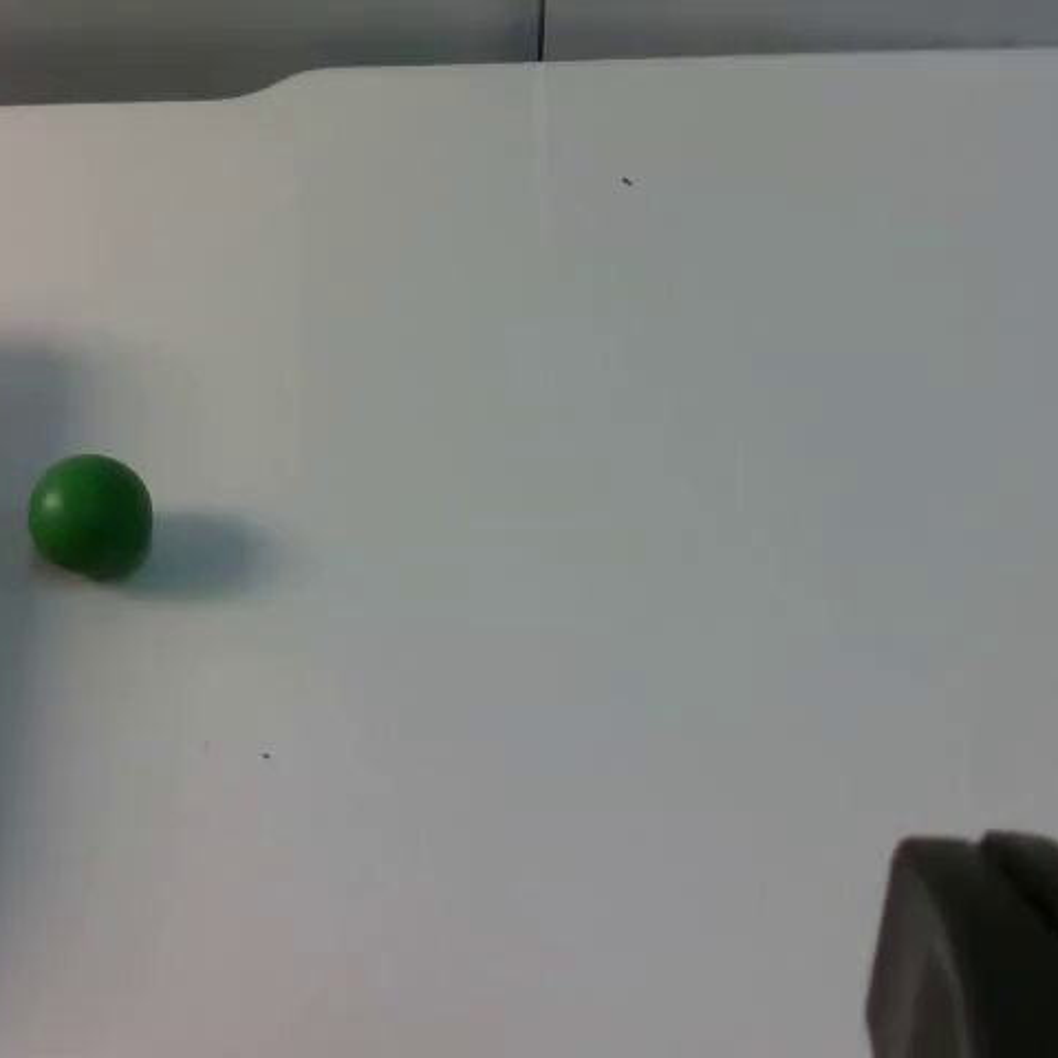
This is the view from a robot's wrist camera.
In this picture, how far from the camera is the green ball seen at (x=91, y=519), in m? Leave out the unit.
0.462
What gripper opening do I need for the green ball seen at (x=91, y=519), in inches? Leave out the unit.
1.7
